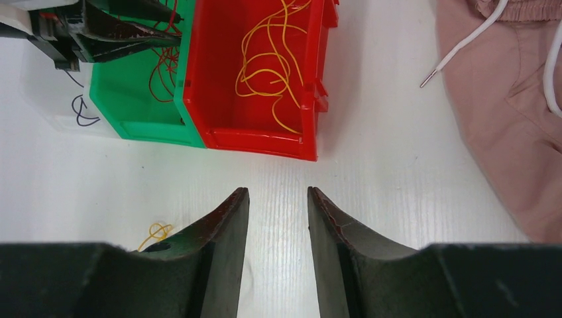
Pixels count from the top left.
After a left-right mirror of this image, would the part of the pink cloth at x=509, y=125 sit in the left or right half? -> Left.
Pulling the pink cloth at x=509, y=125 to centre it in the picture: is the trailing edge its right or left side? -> Right.
